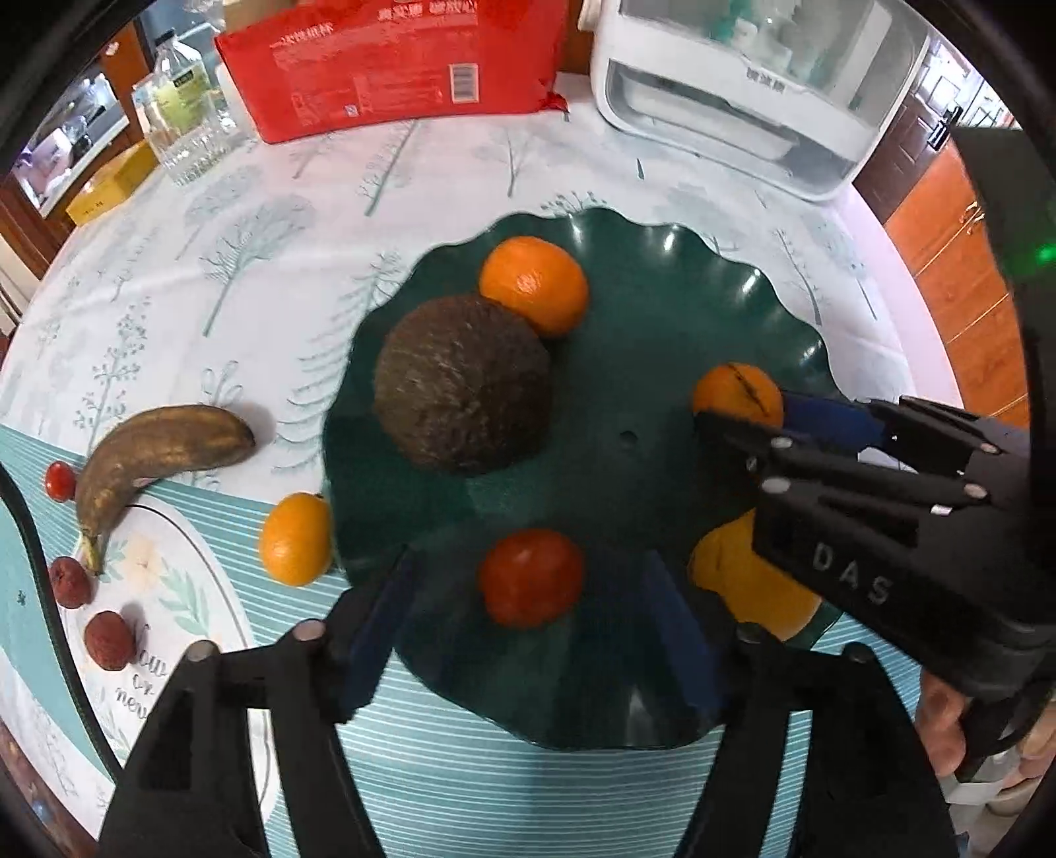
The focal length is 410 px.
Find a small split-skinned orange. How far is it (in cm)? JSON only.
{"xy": [738, 390], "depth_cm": 14.0}
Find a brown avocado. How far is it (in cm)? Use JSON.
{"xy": [461, 387], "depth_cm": 11.3}
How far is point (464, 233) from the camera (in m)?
0.21
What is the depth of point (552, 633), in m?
0.14
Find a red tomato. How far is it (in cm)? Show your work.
Location: (531, 576)
Endpoints: (478, 578), (583, 578)
Apparent size = 583 - 478 = 105 px
Real size ≈ 3.4 cm
Depth = focal length * real size / apparent size = 410 * 3.4 / 105 = 13.3 cm
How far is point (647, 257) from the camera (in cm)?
18.6
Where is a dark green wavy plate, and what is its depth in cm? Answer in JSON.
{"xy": [660, 278], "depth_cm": 18.6}
